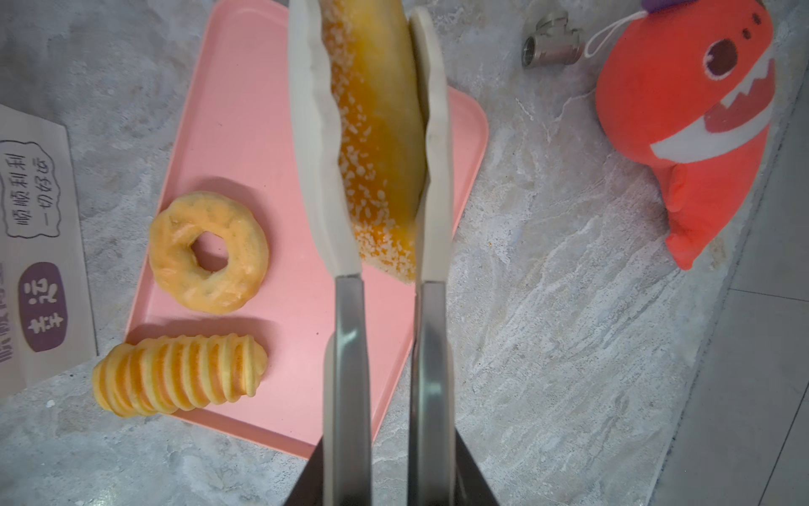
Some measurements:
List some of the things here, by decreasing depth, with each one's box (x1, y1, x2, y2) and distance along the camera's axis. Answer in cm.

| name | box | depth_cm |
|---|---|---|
| pink tray | [126, 0, 488, 457] | 26.9 |
| donut | [148, 191, 269, 315] | 25.7 |
| metal pipe fitting | [521, 11, 585, 68] | 25.5 |
| spiral bread roll | [92, 334, 268, 417] | 25.2 |
| red shark plush toy | [596, 0, 775, 269] | 20.6 |

